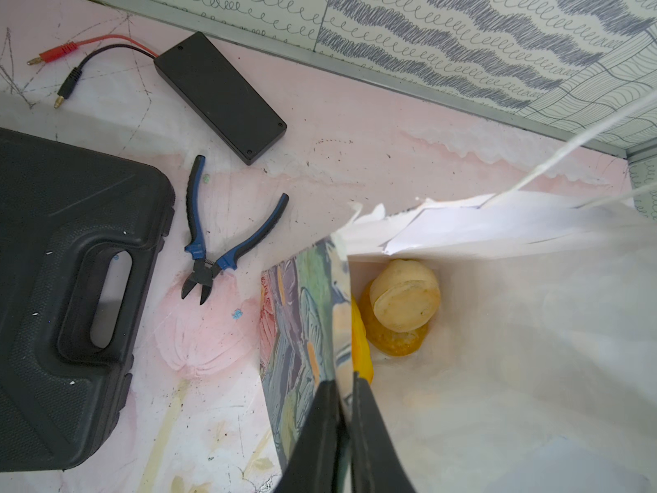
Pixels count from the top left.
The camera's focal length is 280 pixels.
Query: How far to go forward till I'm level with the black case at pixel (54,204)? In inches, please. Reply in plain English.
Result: 5.8 inches from the fingertips.
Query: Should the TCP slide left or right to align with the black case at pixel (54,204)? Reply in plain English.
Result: Hmm, left.
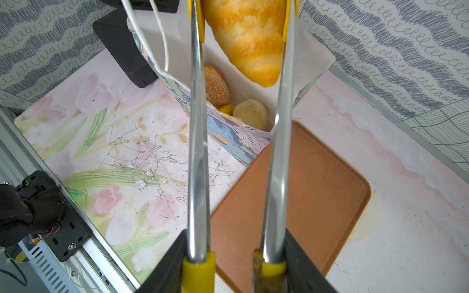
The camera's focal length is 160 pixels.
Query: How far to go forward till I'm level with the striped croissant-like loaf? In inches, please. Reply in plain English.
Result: 2.2 inches from the fingertips.
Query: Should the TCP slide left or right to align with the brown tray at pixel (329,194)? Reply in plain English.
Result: Hmm, right.
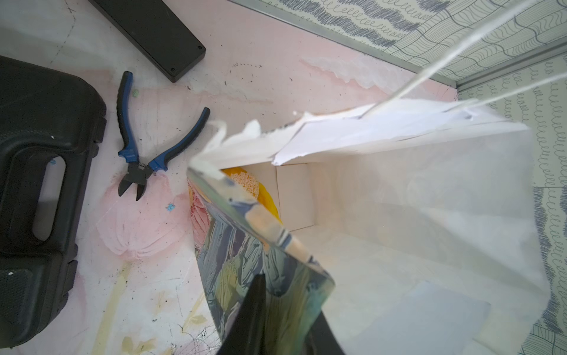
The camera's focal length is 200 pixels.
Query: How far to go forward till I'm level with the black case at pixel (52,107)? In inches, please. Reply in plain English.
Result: 5.0 inches from the fingertips.
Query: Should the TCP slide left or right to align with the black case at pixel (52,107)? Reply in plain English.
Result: Hmm, left.
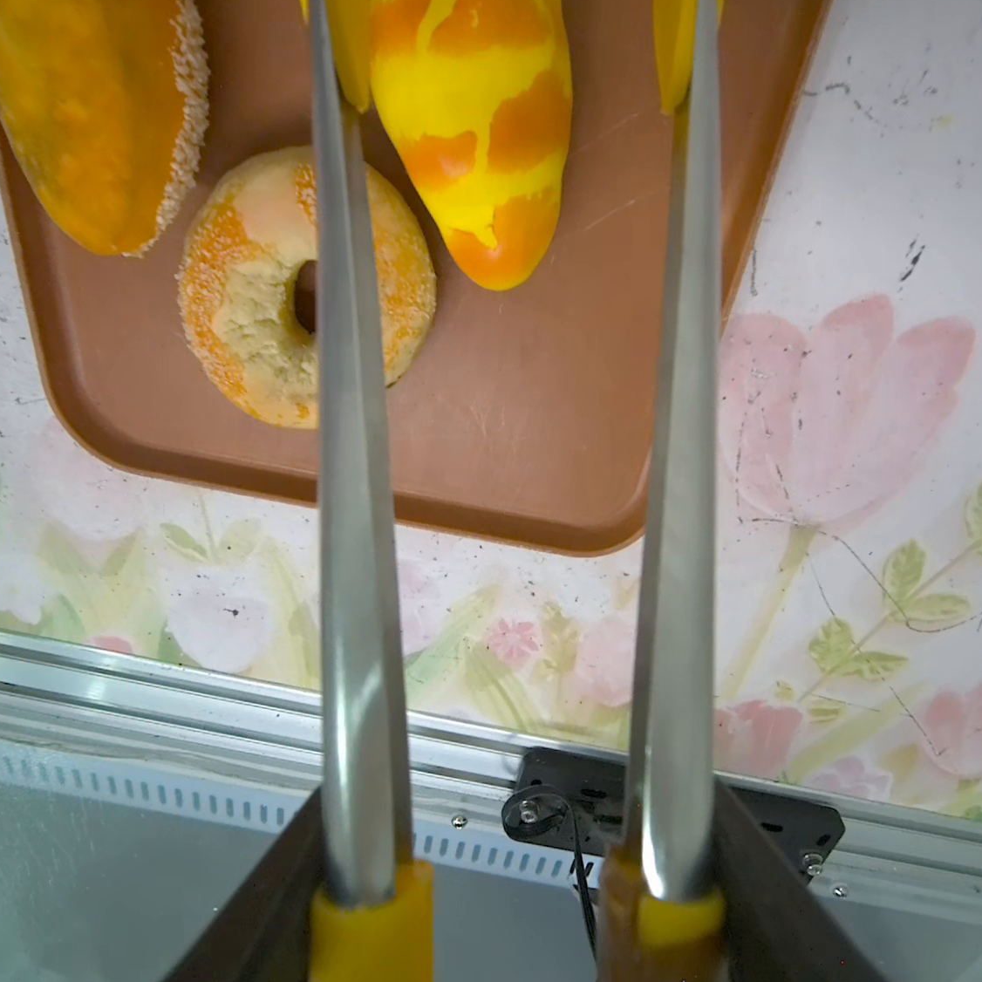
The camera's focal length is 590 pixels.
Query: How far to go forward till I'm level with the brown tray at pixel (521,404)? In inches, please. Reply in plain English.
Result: 6.9 inches from the fingertips.
